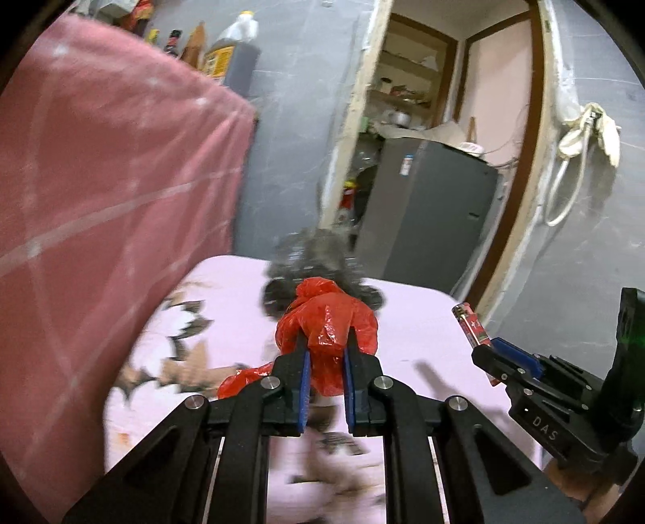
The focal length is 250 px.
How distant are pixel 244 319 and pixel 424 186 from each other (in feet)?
3.185

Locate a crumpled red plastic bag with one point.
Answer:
(326,318)

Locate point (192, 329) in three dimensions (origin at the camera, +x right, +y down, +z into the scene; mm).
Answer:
(-131, 57, 216)

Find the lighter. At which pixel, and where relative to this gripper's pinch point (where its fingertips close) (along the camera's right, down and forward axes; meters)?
(471, 323), offset (0.123, 0.008, 0.046)

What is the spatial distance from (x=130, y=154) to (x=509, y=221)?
3.472 feet

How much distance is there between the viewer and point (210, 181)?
31.9 centimetres

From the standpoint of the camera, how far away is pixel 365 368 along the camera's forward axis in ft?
0.278

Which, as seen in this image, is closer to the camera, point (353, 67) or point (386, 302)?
point (386, 302)

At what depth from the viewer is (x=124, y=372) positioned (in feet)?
0.472

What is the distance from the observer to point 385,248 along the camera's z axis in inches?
45.12

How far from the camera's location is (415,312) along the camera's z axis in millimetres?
348

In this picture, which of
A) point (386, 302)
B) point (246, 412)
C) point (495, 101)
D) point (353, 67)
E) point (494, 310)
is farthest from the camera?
point (495, 101)

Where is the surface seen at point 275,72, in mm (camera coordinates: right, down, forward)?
(-117, -489, 454)

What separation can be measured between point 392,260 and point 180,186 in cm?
100.7

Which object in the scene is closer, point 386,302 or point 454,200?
point 386,302

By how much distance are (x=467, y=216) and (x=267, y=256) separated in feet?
3.133

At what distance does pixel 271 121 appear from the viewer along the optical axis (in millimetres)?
516

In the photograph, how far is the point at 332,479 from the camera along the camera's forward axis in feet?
0.396

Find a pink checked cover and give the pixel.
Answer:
(101, 202)

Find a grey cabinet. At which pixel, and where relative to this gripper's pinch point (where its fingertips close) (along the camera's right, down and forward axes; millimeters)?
(435,209), offset (504, -316, 880)

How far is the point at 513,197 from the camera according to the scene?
2.342 feet
